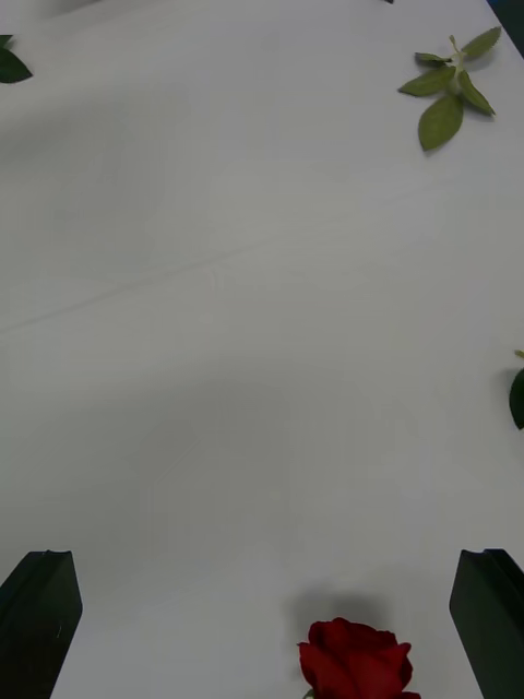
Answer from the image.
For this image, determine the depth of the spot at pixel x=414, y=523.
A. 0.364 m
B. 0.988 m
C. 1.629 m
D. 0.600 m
A. 0.364 m
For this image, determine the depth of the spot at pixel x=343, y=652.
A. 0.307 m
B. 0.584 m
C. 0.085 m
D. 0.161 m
A. 0.307 m
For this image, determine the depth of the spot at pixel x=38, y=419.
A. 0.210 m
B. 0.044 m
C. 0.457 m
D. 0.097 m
C. 0.457 m
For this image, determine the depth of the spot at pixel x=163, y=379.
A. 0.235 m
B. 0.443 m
B. 0.443 m
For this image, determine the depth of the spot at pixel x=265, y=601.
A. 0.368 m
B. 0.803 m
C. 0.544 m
A. 0.368 m
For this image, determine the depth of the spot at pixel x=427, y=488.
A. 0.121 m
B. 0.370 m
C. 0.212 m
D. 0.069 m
B. 0.370 m
